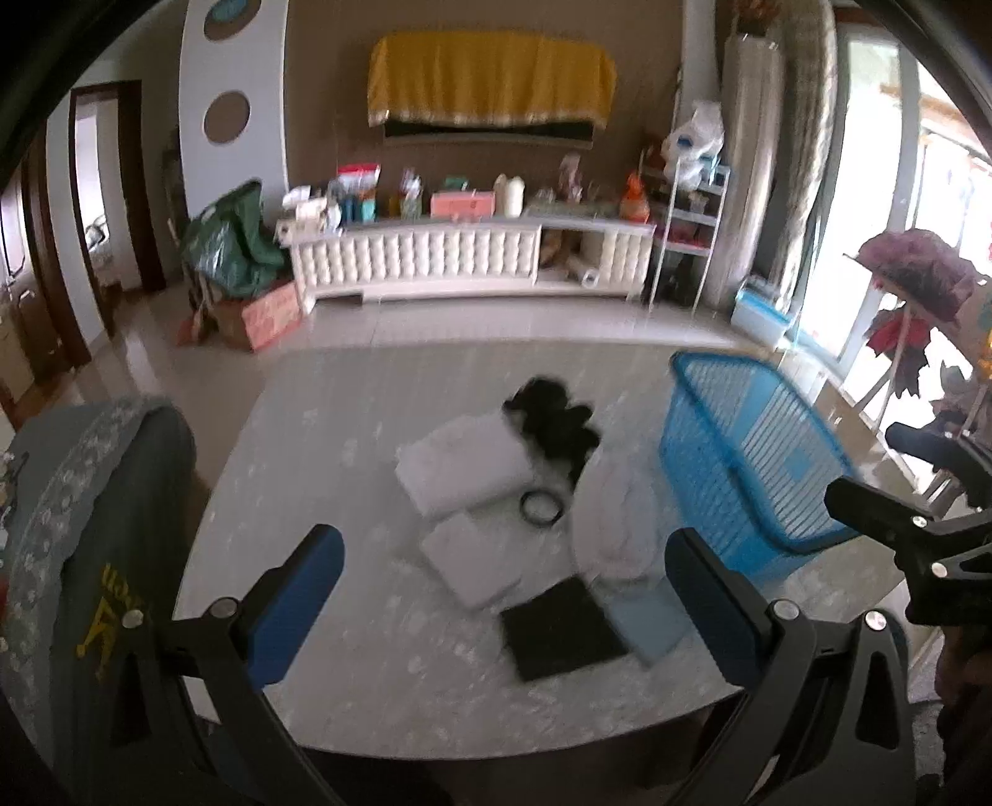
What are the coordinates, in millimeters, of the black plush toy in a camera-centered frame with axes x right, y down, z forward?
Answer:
(65, 16, 414)
